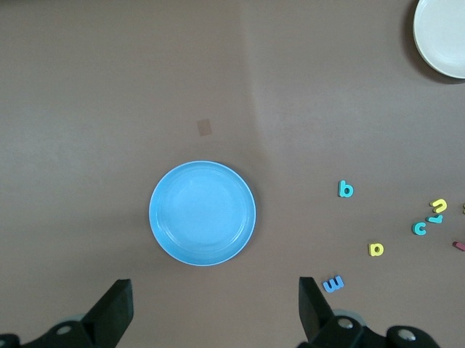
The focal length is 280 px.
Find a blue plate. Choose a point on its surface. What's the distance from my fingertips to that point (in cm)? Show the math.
Where the fingertips would meet: at (217, 283), depth: about 16.4 cm
Blue plate: at (202, 213), depth: about 53.9 cm
Ahead = object depth - fingertip depth = 53.9 - 16.4 = 37.5 cm
Right of the fingertips: about -5.2 cm
Down from the fingertips: about 0.7 cm
Straight-line distance = sqrt(ahead^2 + right^2 + down^2) = sqrt(37.5^2 + (-5.2)^2 + 0.7^2) = 37.9 cm
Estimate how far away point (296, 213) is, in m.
0.543
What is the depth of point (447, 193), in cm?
53.9
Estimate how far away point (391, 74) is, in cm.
52.7
